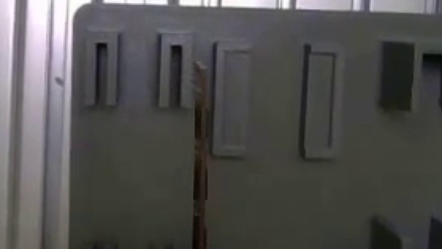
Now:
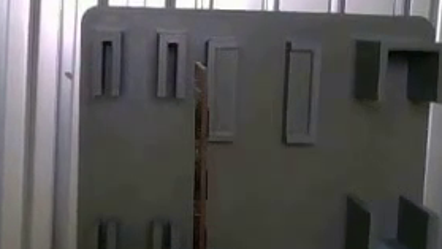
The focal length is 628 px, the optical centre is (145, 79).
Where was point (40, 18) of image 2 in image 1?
[26, 17]
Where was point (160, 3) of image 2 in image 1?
[162, 0]
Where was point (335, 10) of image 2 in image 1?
[358, 8]
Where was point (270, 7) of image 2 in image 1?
[285, 4]
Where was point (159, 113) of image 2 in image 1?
[160, 124]
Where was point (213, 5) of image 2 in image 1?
[221, 2]
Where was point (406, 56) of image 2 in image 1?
[439, 60]
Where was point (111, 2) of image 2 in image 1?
out of view
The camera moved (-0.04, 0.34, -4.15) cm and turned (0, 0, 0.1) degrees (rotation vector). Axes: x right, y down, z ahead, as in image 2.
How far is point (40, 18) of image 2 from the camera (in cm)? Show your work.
In image 1: (26, 17)
Lens distortion: small
Corrected for the turn = (26, 17) rotated by (0, 0, -0.1) degrees = (26, 17)
Parallax in x = 26 − 40 = -14 px
Pixels from centre = 26 − 145 = -119 px
Depth = (focal length × move right − pixels from centre × move ahead) ÷ parallax = (628 × (-0.04) − (-119) × (-4.15)) ÷ (-14) = (-25.12 − 493.85) ÷ (-14) = -518.97 ÷ (-14) = 37.1 cm
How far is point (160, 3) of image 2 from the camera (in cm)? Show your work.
In image 1: (162, 0)
Lens distortion: small
Corrected for the turn = (162, 0) rotated by (0, 0, -0.1) degrees = (162, 0)
Parallax in y = 0 − 3 = -3 px, too small to triangulate
Depth by eye ≈ 36.8 cm
